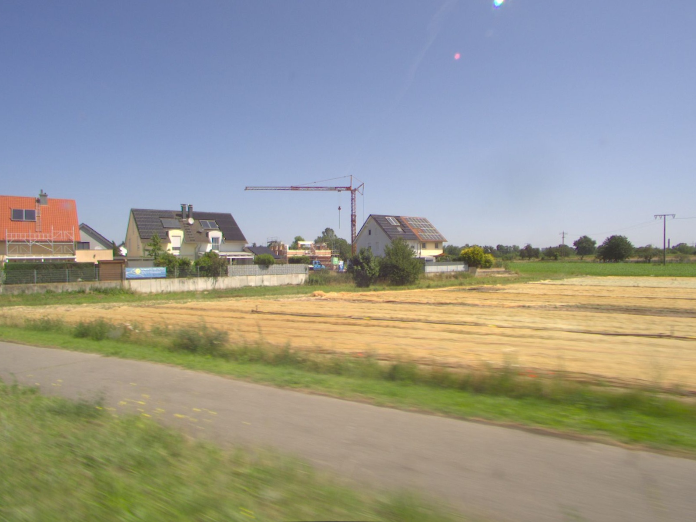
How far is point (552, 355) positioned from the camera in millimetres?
10562

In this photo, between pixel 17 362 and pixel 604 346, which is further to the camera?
pixel 604 346

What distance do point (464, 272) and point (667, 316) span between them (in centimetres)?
5229

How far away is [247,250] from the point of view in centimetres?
6278

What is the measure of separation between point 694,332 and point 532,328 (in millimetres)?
5542

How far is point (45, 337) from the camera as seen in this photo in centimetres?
1134

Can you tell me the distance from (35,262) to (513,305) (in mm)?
41475

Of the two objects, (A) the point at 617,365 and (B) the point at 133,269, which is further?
(B) the point at 133,269

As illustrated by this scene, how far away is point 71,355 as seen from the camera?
9.43 m

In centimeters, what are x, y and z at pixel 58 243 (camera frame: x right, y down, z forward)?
(-3243, -186, 4654)

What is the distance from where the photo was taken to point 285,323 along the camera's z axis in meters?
18.0

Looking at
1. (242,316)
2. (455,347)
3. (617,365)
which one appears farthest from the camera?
(242,316)

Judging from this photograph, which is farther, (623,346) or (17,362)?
(623,346)

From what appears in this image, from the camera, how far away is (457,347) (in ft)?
39.7

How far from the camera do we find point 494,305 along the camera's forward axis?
28.9m

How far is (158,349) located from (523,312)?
18.9 m

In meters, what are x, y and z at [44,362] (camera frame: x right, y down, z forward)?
(-6.40, 2.06, 8.72)

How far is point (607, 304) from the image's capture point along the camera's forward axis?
28.6 m

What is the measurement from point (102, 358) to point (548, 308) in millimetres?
25204

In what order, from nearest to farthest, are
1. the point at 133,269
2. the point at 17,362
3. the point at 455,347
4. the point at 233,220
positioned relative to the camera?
the point at 17,362 < the point at 455,347 < the point at 133,269 < the point at 233,220

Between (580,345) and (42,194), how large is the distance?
192ft

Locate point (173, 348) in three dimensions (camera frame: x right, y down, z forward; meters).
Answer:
(-4.15, 2.01, 9.96)

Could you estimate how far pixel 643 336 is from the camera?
14.8 meters
